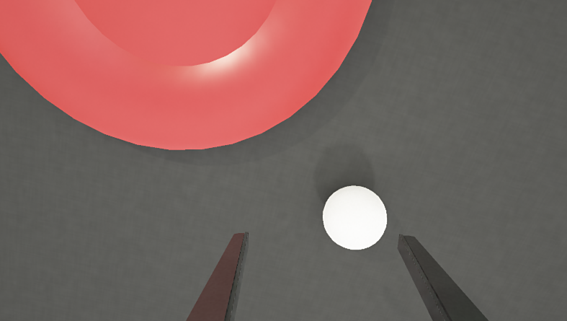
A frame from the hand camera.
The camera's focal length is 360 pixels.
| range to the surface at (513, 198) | 20 centimetres. |
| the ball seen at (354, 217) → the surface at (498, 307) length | 13 centimetres. |
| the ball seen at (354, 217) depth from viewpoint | 17 centimetres. |
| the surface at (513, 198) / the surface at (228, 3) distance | 18 centimetres. |
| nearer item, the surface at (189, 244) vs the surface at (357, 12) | The surface at (357, 12). |
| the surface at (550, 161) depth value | 19 centimetres. |
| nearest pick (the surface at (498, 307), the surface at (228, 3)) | The surface at (228, 3). |
